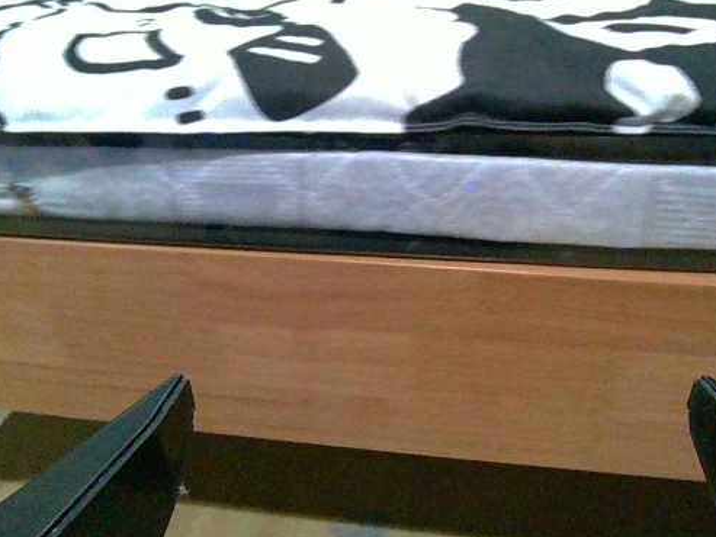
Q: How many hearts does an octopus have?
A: An octopus has three hearts.
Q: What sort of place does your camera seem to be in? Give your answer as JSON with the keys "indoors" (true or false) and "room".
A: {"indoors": true, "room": "bedroom"}
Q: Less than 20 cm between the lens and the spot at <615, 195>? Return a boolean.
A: false
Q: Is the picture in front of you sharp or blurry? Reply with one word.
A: Blurry
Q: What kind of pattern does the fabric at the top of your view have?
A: It has bold black and white shapes, including rounded outlines and dark patches.
